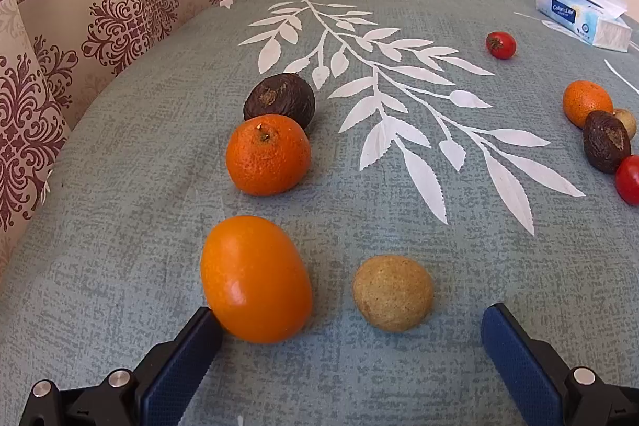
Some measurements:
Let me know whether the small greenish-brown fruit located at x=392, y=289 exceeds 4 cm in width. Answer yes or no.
No

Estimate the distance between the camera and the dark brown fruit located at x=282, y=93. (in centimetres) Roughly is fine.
16

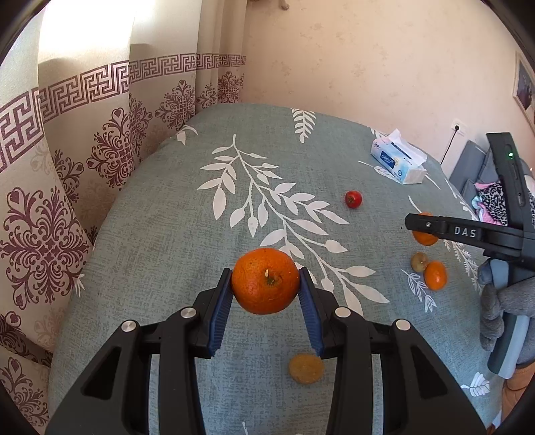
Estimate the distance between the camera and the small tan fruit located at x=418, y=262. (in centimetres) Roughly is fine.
21

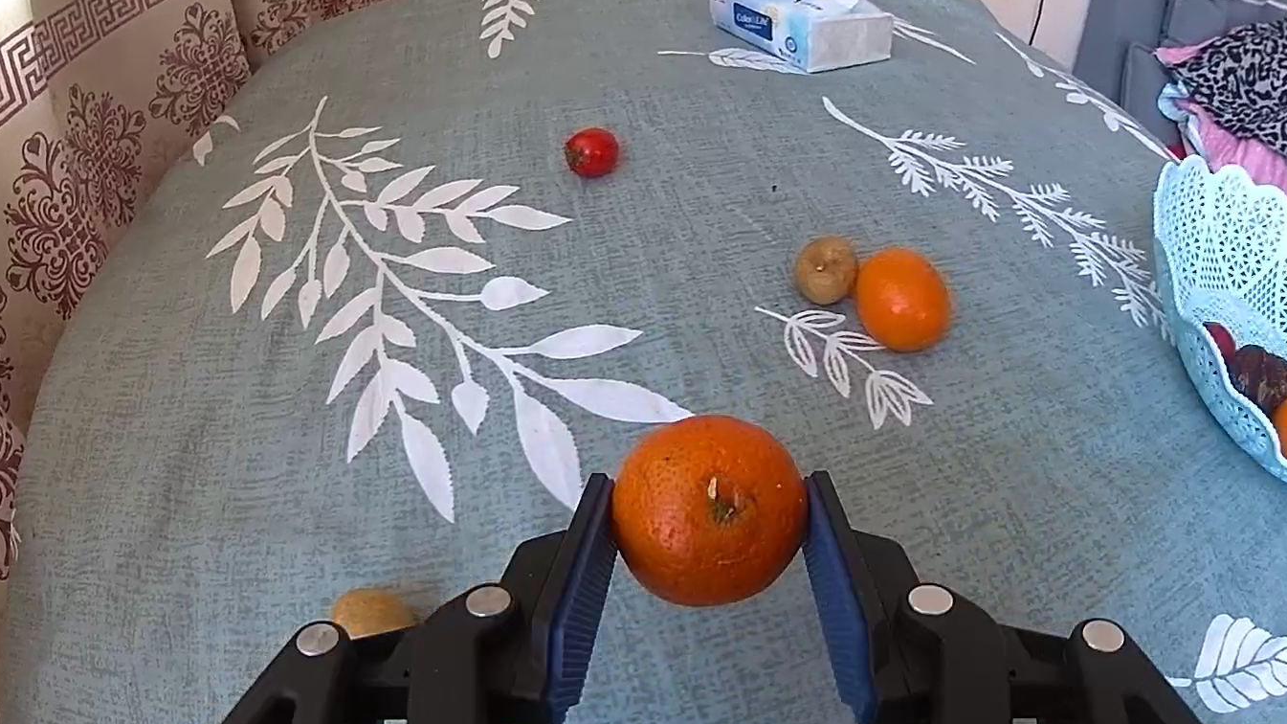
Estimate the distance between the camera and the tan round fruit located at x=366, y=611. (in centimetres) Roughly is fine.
13

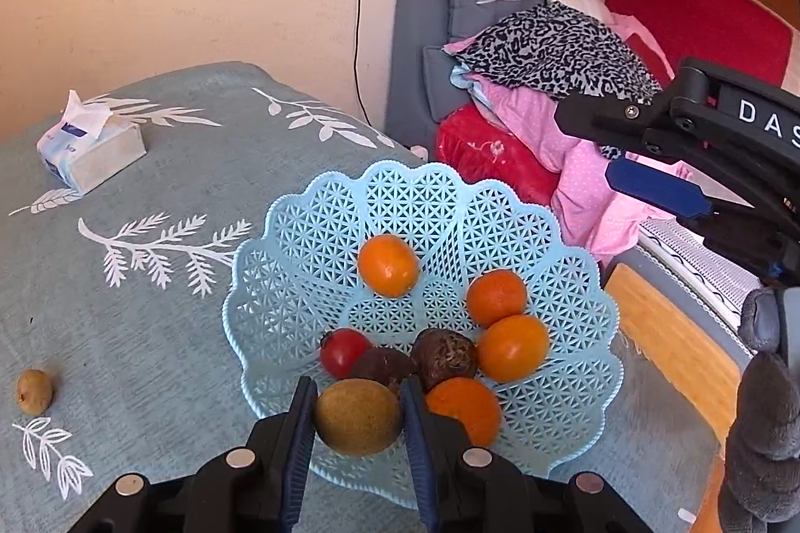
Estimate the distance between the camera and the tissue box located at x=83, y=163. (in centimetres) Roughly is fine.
28

